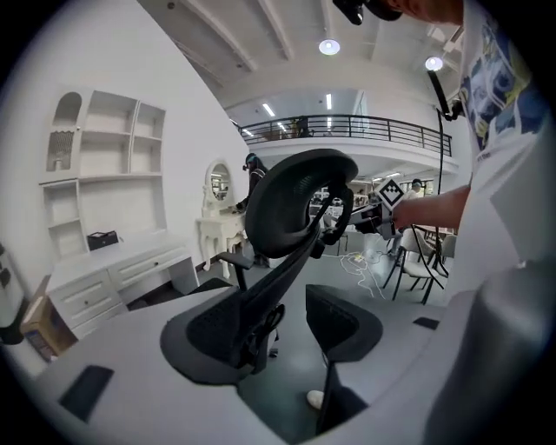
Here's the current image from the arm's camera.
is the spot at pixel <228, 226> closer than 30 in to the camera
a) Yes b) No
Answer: b)
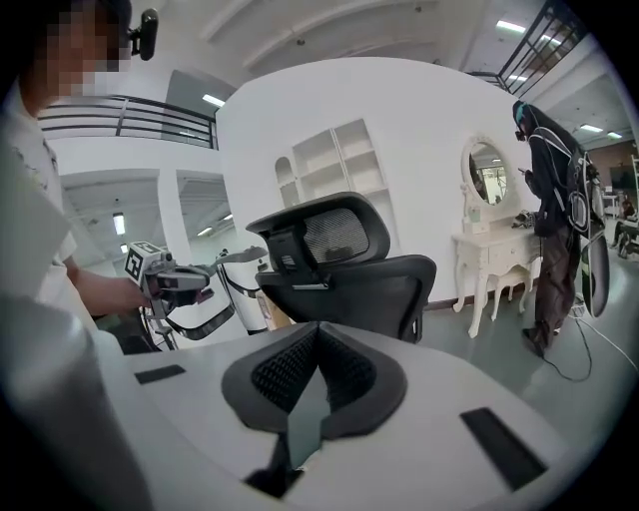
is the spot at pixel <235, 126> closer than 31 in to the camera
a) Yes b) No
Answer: b)
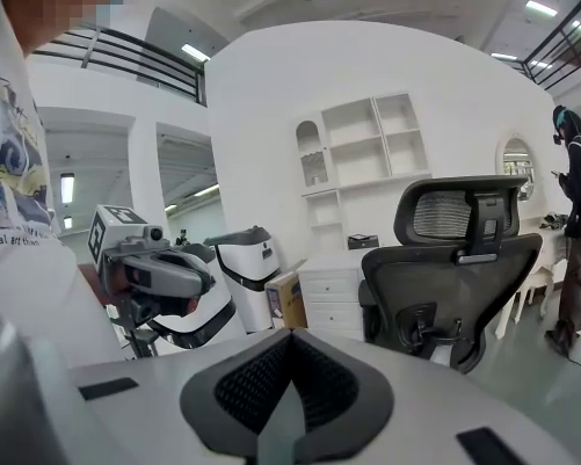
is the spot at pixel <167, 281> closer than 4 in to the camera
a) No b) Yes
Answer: a)
